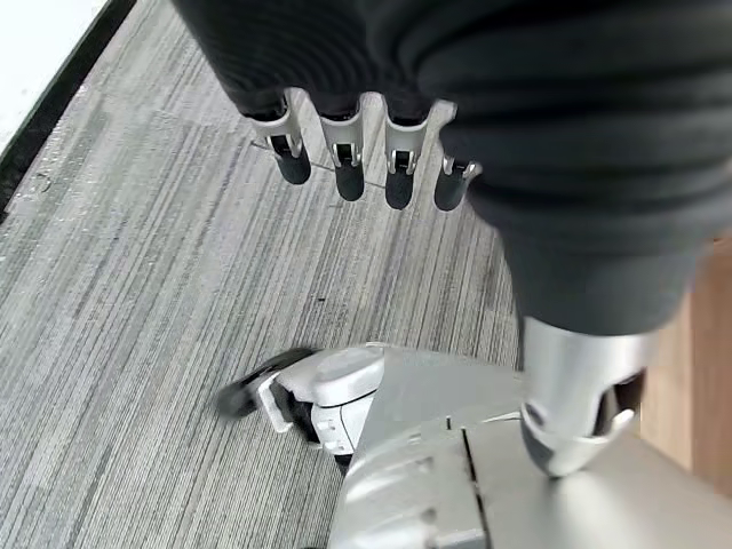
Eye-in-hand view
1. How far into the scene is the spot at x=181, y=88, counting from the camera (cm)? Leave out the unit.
71.6
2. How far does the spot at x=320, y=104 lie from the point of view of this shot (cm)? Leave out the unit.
13.4
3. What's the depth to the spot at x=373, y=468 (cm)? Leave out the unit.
14.3
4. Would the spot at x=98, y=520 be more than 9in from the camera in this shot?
Yes.
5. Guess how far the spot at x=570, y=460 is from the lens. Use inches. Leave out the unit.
3.1
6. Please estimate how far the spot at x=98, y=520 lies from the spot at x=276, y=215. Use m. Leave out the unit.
0.545
